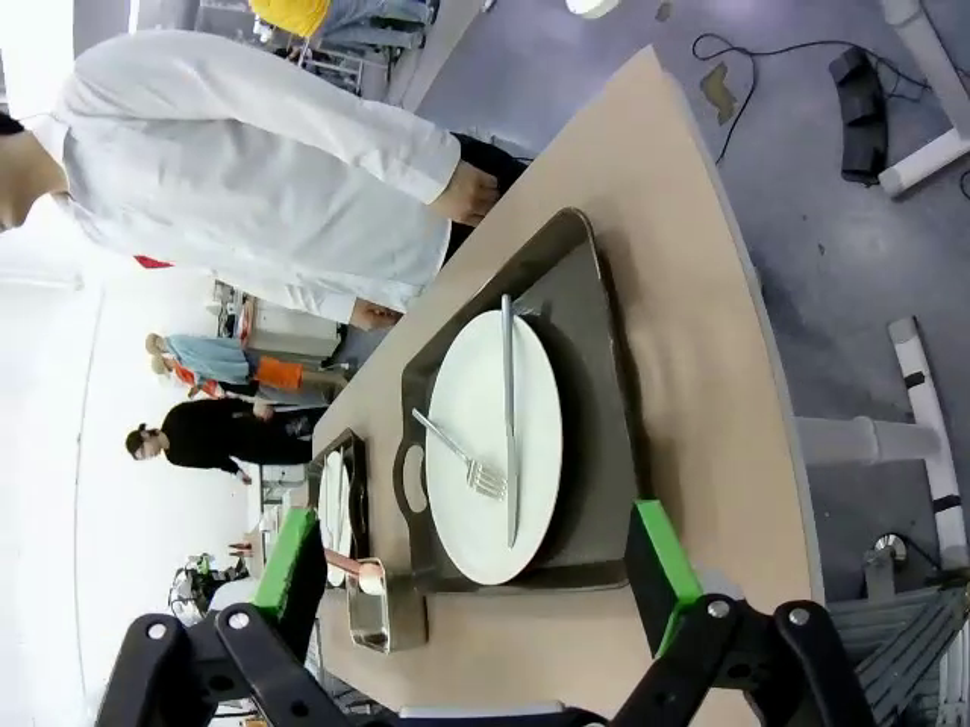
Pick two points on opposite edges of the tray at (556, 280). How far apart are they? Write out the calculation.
Real size ~ 28.9 cm
Opposite edges: (507, 263), (528, 590)
Apparent size = sqrt((528 - 507)**2 + (590 - 263)**2) = 328 px
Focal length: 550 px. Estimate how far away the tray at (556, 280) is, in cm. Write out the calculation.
Depth = focal length * real size / apparent size = 550 * 28.9 / 328 = 48.5 cm
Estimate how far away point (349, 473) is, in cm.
92.8
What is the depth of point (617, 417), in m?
0.388
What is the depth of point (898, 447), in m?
0.683
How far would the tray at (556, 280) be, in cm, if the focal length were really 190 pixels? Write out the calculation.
Depth = focal length * real size / apparent size = 190 * 28.9 / 328 = 16.7 cm
